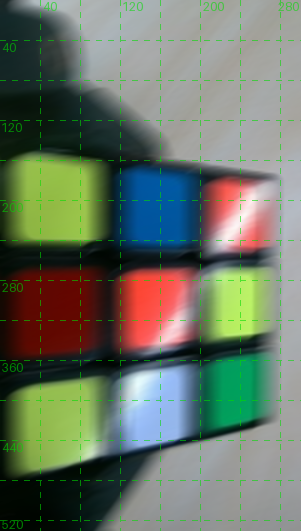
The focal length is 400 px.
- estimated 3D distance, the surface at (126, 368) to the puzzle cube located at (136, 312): 1.0 cm
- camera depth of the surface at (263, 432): 15.9 cm
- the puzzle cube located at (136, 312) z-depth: 6.8 cm
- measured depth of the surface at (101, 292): 6.5 cm
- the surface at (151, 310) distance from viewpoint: 6.9 cm
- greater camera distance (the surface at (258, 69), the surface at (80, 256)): The surface at (258, 69)
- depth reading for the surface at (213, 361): 7.4 cm
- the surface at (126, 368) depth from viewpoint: 6.8 cm
